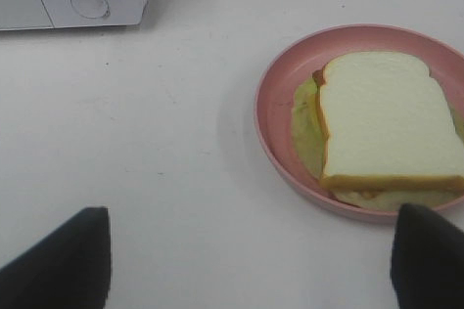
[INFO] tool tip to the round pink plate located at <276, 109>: 12.9 inches
